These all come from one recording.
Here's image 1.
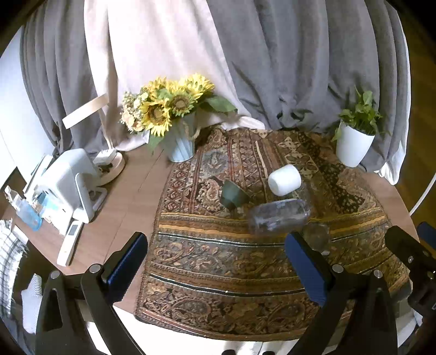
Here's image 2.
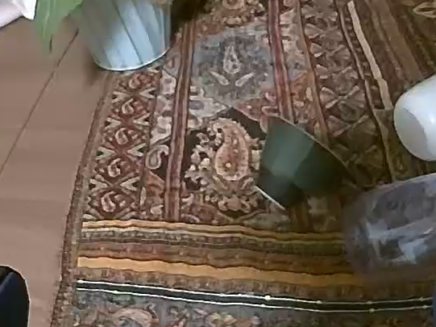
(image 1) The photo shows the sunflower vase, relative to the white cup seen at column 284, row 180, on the left.
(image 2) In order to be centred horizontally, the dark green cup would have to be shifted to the left.
